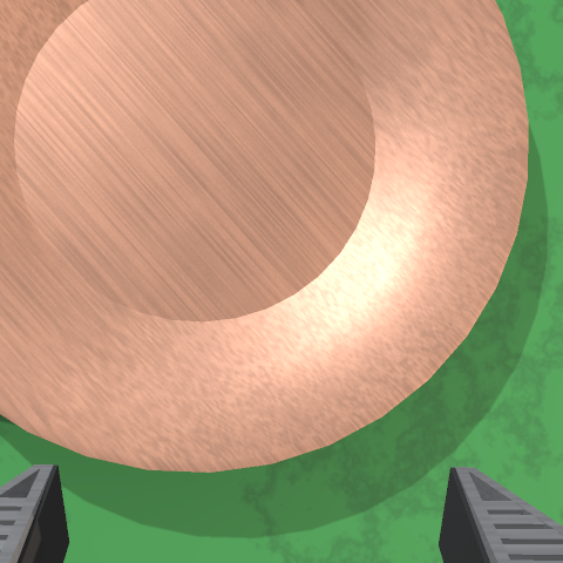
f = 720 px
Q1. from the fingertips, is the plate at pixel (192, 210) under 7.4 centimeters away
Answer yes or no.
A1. no

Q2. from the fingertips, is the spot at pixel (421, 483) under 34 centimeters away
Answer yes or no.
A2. yes

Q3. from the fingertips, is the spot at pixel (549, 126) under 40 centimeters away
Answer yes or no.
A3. yes

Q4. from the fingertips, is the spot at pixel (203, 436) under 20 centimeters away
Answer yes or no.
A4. yes

